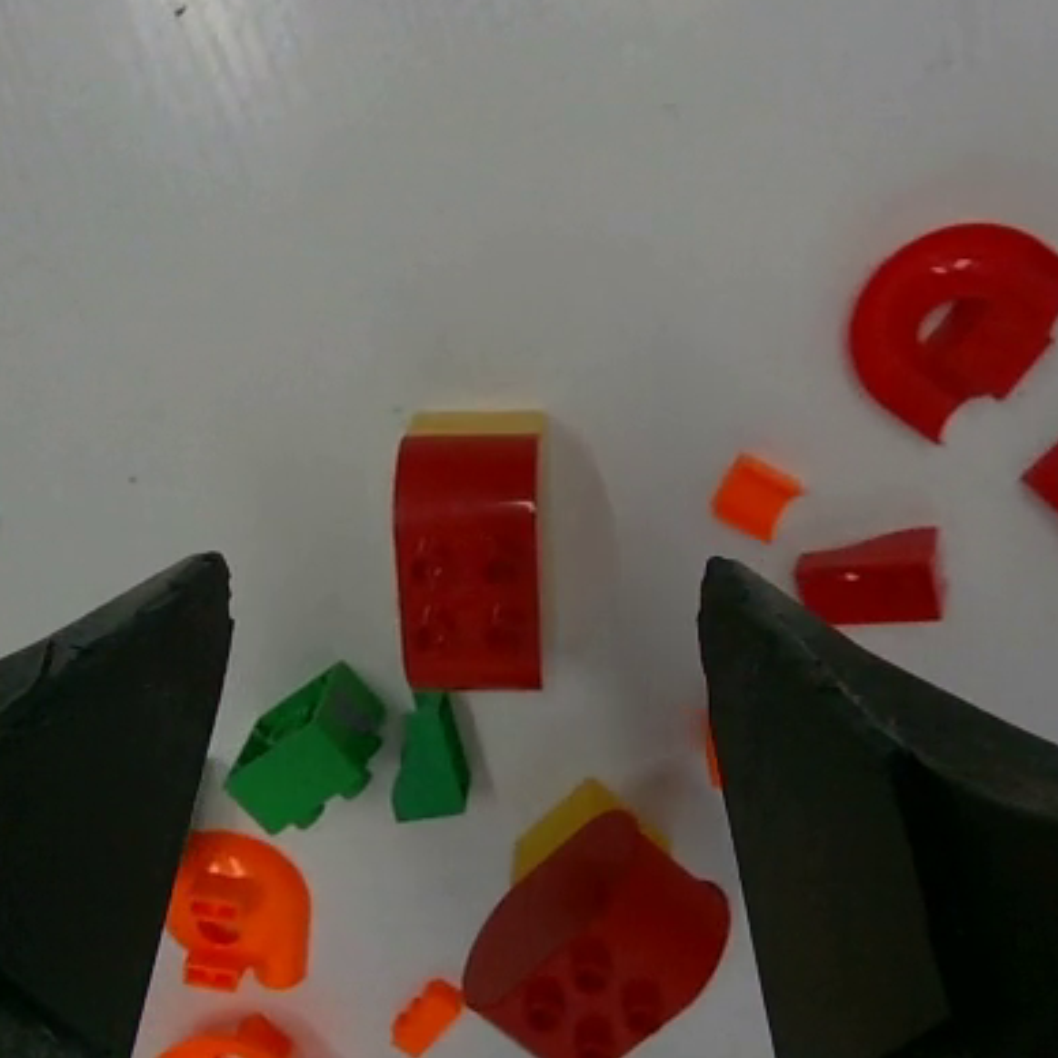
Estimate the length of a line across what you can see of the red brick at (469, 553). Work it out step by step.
Real size ≈ 3.1 cm
Endpoints: (396, 553), (538, 553)
Size in pixels = 538 - 396 = 142 px
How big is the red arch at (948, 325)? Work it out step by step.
Real size ≈ 4.7 cm
Endpoints: (886, 407), (1020, 231)
Size in pixels = √((1020 - 886)² + (407 - 231)²) = 221 px
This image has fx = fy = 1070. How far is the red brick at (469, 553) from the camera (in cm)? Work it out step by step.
Depth = focal length · real size / size in pixels = 1070 · 3.1 / 142 = 23.4 cm
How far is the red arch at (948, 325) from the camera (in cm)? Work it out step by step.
Depth = focal length · real size / size in pixels = 1070 · 4.7 / 221 = 22.8 cm
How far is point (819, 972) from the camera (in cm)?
9.1
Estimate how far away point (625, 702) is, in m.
0.284
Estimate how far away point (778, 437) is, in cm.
25.9
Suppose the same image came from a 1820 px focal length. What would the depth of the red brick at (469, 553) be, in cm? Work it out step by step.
Depth = focal length · real size / size in pixels = 1820 · 3.1 / 142 = 39.7 cm
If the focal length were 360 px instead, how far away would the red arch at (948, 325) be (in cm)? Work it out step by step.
Depth = focal length · real size / size in pixels = 360 · 4.7 / 221 = 7.7 cm
